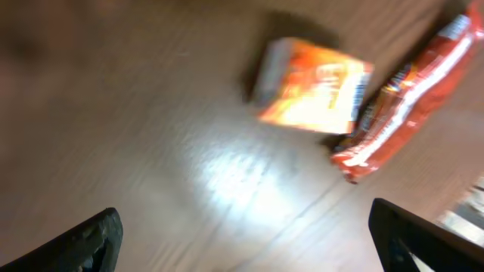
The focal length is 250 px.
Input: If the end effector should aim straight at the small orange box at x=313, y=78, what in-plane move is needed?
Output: The move is 4.6 centimeters to the right and 3.9 centimeters up.
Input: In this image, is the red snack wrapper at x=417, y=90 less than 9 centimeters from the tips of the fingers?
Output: no
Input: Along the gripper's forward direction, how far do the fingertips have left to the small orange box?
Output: Estimated 8.4 centimeters.
